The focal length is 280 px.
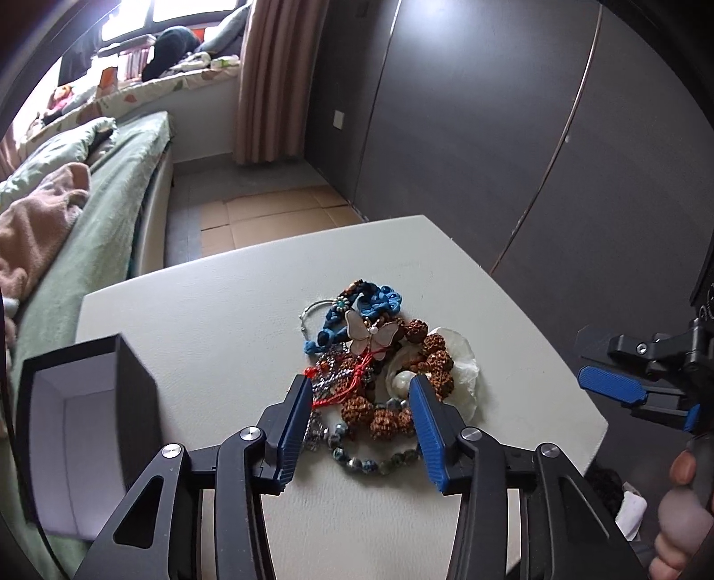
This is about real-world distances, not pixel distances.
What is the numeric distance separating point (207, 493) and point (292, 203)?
123.1cm

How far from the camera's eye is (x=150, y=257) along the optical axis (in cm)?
51.7

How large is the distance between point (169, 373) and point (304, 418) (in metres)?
0.137

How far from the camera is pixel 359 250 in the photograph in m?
0.288

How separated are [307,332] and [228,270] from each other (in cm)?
10.3

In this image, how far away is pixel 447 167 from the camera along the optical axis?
689 mm

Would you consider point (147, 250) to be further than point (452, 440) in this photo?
Yes

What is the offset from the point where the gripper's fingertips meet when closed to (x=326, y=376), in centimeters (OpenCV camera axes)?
(-2.2, 1.0, 5.1)

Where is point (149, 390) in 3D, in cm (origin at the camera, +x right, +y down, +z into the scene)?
(-13.9, 5.3, 13.8)

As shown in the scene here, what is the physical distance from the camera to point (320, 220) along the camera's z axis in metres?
1.110

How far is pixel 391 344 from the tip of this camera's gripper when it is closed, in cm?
7.5

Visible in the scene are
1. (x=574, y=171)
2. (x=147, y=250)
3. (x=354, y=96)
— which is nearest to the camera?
(x=574, y=171)

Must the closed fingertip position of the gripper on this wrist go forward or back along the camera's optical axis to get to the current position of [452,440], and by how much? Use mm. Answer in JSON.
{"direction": "back", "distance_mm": 57}

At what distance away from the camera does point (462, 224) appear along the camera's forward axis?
714mm

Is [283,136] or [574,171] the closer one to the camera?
[574,171]

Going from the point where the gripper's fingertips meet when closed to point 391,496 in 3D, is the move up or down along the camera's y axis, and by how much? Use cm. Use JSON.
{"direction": "down", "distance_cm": 8.0}

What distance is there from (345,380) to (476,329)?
0.142 meters

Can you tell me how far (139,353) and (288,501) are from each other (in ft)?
0.517

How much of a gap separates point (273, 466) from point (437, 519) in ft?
0.434

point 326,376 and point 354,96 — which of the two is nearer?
point 326,376

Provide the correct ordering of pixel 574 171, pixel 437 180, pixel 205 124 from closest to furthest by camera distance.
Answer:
pixel 574 171, pixel 437 180, pixel 205 124

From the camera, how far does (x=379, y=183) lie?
38.99 inches

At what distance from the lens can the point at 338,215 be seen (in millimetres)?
1155

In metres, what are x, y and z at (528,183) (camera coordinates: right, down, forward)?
(0.387, -0.292, 0.495)

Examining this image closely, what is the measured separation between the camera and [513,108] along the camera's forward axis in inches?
17.27

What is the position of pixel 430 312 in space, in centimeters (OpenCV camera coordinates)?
(6.6, 0.2, 24.8)

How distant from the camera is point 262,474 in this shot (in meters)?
0.063
